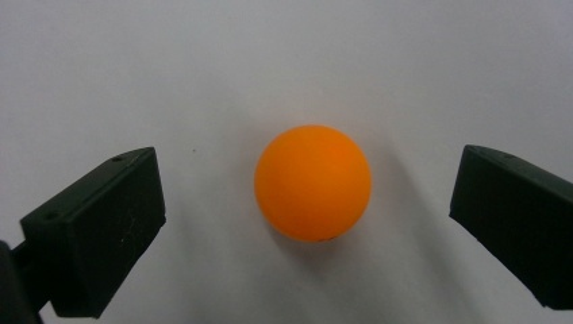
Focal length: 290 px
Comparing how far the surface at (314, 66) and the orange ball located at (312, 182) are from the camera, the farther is the surface at (314, 66).
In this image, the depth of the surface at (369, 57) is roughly 12.6 centimeters.
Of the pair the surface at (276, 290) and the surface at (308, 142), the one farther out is the surface at (276, 290).
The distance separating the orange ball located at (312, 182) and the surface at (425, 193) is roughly 6.0 centimeters.
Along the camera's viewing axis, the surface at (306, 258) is 12.2 centimeters out.
